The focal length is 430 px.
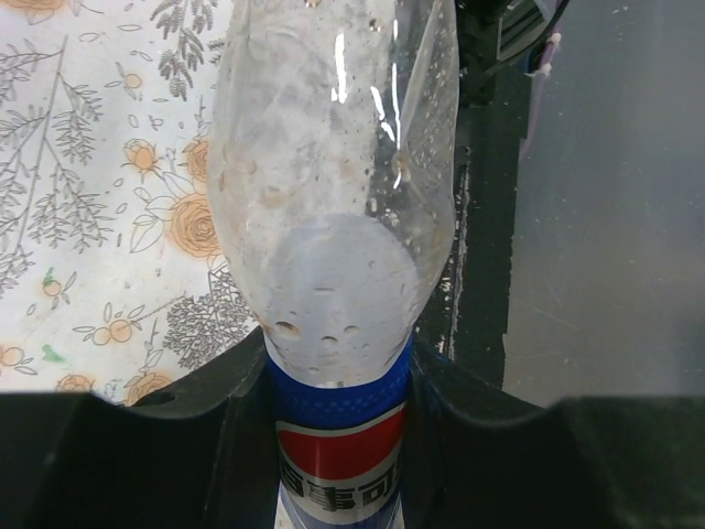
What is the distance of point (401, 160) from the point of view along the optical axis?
0.069m

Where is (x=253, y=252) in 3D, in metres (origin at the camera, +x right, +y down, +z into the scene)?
(-0.015, -0.003, 0.073)

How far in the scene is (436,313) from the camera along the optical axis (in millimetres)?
335

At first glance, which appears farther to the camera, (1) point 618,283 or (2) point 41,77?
(1) point 618,283

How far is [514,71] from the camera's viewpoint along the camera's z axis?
15.67 inches

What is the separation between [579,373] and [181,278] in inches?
13.72

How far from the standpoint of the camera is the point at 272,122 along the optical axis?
6.9 centimetres

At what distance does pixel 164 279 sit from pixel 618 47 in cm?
52.6

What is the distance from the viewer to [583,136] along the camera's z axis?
1.406 feet

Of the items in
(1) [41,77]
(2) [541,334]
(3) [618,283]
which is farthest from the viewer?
(3) [618,283]

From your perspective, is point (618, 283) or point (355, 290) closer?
point (355, 290)

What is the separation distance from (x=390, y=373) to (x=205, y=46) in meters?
0.276

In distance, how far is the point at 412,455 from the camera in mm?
89

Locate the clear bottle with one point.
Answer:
[331,198]

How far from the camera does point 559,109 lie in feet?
1.372

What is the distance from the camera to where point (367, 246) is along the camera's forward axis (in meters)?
0.069

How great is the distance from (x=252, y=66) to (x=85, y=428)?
0.193 ft

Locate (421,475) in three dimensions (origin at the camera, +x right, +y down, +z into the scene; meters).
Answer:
(0.014, 0.038, 0.078)
